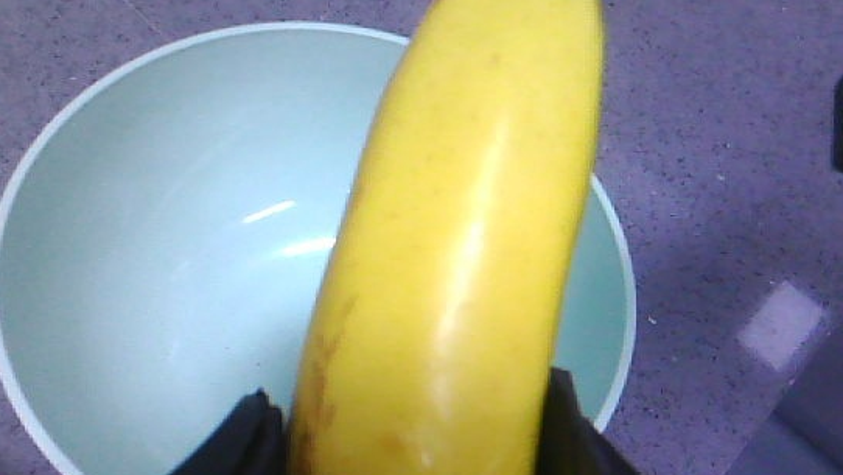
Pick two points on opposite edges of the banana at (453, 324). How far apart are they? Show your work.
Actual size ≈ 3.5 cm
Edge pixels: (316, 305), (553, 339)
Size in pixels = √((553 - 316)² + (339 - 305)²) = 239 px
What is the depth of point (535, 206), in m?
0.109
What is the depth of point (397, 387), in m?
0.100
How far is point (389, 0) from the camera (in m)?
0.447
